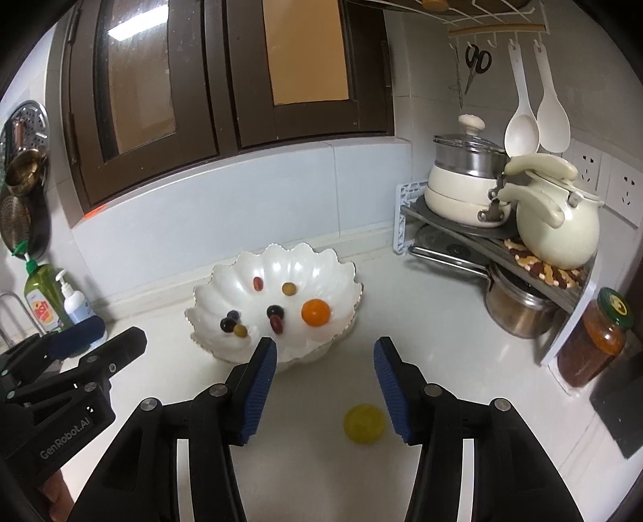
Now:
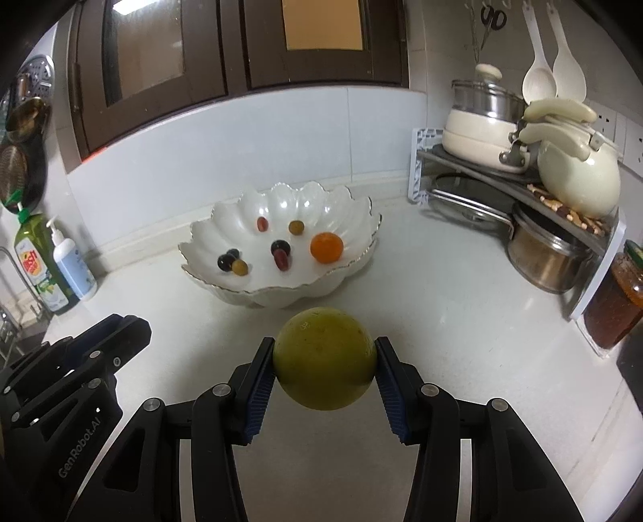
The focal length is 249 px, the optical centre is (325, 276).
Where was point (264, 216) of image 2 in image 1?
[259, 276]
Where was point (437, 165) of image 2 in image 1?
[420, 220]
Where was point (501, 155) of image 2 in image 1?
[480, 213]
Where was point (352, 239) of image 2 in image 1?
[338, 303]
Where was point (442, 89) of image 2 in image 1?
[426, 137]
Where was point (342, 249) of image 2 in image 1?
[330, 313]
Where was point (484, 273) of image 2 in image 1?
[460, 327]
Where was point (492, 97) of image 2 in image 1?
[474, 155]
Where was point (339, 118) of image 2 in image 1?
[326, 178]
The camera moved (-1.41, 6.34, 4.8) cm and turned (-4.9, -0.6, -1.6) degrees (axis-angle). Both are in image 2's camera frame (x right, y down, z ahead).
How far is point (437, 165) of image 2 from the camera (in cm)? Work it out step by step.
In image 1: (420, 220)
Lens distortion: too large to triangulate
Depth by eye ≈ 45.2 cm
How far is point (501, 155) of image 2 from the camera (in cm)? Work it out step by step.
In image 1: (480, 213)
Lens distortion: too large to triangulate
Depth by eye ≈ 27.5 cm
